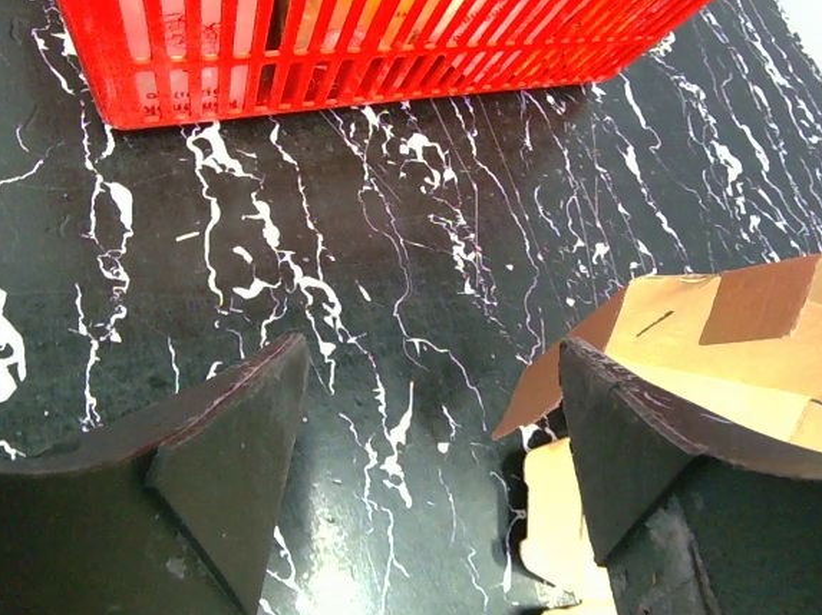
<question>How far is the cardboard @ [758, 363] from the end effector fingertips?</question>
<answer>About 230 mm straight-line.</answer>
